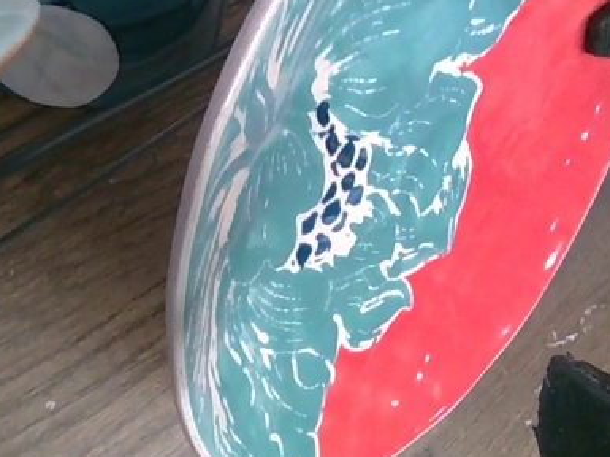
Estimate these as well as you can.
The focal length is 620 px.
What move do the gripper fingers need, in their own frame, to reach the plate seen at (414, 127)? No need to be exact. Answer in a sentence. Move the gripper 2 inches to the right, 0 inches up and 4 inches forward.
